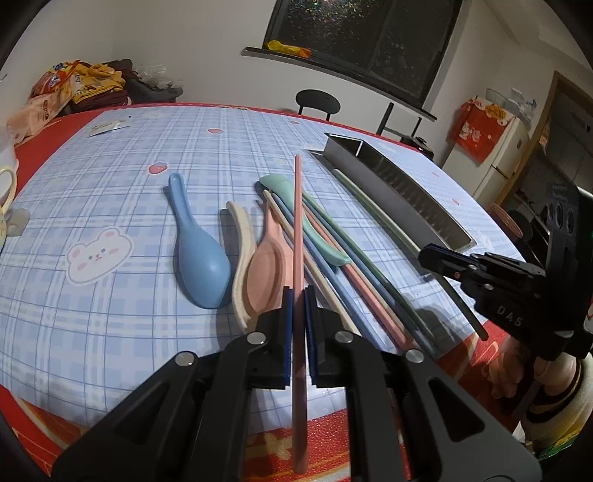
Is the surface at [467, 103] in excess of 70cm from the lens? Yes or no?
Yes.
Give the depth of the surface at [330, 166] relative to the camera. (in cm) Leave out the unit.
36.3
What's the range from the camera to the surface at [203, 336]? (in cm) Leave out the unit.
12.5
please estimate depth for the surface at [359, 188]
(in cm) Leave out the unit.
31.2
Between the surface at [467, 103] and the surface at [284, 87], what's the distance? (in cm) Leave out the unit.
163.1
